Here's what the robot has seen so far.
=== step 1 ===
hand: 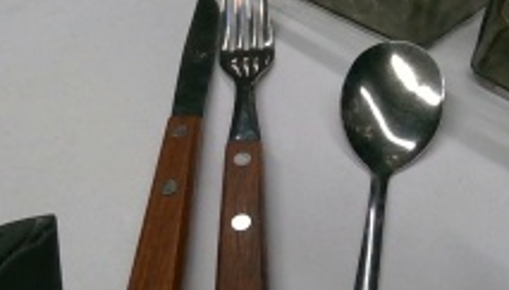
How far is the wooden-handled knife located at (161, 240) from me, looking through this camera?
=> 0.151 m
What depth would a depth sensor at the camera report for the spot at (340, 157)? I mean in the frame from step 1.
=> 0.182 m
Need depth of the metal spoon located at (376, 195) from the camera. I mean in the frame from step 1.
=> 0.167 m
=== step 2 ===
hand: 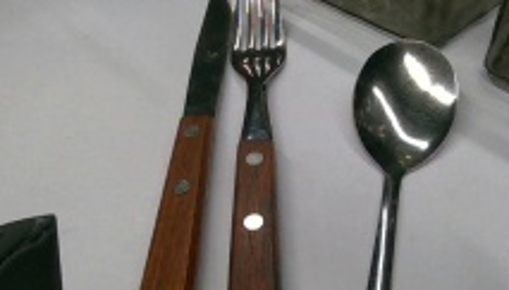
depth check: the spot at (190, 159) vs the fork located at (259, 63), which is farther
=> the fork located at (259, 63)
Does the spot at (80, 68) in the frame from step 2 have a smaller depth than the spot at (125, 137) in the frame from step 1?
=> no
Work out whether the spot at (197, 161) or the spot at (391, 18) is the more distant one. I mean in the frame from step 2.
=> the spot at (391, 18)
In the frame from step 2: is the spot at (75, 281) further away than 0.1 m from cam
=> yes
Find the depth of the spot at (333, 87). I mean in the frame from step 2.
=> 0.210 m
